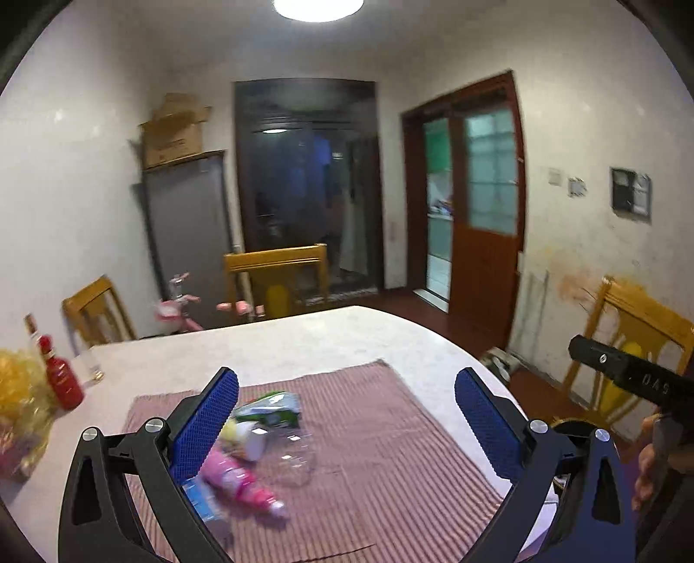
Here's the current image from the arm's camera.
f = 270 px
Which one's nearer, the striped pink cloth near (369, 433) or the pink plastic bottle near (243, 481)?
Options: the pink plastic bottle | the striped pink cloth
the pink plastic bottle
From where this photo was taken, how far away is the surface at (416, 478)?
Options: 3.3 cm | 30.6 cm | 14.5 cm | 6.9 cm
30.6 cm
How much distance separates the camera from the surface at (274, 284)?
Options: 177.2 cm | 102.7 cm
102.7 cm
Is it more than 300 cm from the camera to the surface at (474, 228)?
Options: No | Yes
No
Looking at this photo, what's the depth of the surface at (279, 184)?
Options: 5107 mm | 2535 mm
2535 mm
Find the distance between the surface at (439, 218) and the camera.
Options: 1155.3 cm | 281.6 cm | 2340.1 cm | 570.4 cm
281.6 cm
